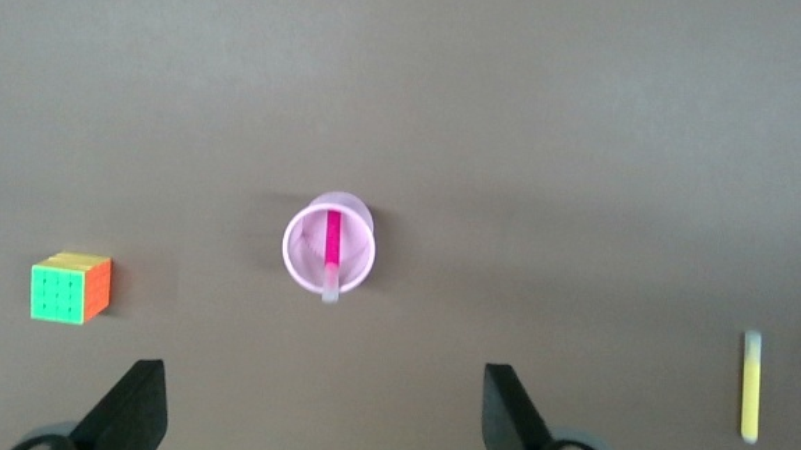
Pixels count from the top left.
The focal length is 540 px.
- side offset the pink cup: right: 0.3 inches
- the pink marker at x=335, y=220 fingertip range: 16.3 inches
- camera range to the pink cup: 23.2 inches
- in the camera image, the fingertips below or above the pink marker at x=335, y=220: below
